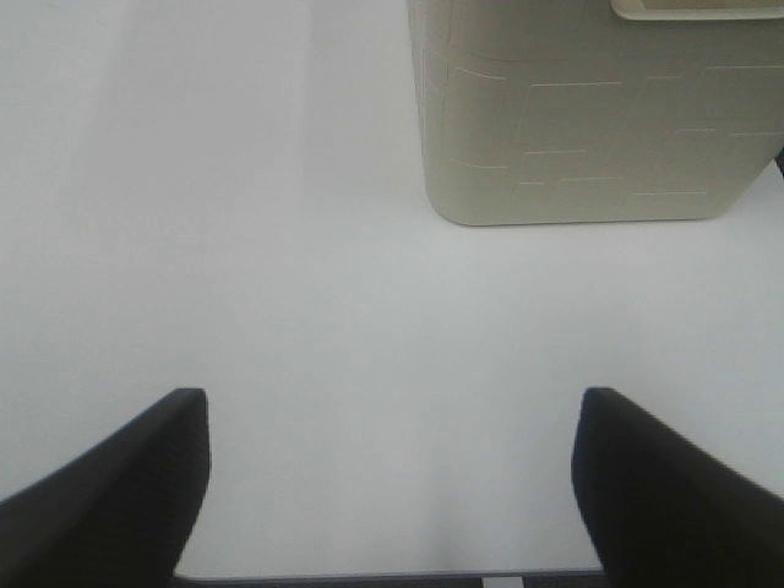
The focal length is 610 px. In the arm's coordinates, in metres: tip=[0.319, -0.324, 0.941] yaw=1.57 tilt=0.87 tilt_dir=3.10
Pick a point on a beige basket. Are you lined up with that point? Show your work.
Beige basket: pixel (575, 109)
Going straight down, the gripper lands at: (362, 540)
Error right in the image: about 0.105 m
Error up in the image: about 0.197 m
Image right, in the arm's axes = (cos(yaw), sin(yaw)) = (cos(1.57), sin(1.57)) = (0.001, 1.000)
Image up, in the arm's axes = (-sin(yaw), cos(yaw)) = (-1.000, 0.001)
Move = error right * image right + error up * image up = 0.105 * (0.001, 1.000) + 0.197 * (-1.000, 0.001) = (-0.197, 0.105) m
Target = tip + move = (0.319, -0.324) + (-0.197, 0.105) = (0.122, -0.219) m
Length of the move = sqrt((-0.197)^2 + 0.105^2) = 0.223 m
Lined up (within 0.02 m)? 0.223 >= 0.02, so no
